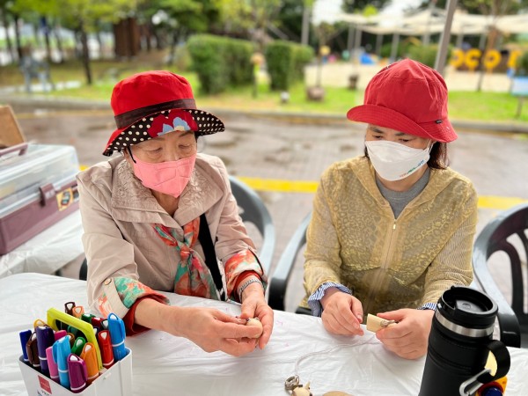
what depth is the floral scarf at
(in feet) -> 4.9 feet
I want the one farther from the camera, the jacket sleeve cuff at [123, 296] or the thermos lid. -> the jacket sleeve cuff
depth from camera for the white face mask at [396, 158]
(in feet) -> 4.7 feet
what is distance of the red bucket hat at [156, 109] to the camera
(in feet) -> 4.4 feet
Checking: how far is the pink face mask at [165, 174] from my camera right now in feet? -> 4.5 feet
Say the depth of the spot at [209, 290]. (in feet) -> 5.0 feet
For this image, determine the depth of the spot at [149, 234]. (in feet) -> 4.7 feet
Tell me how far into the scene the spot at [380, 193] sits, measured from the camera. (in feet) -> 5.0 feet
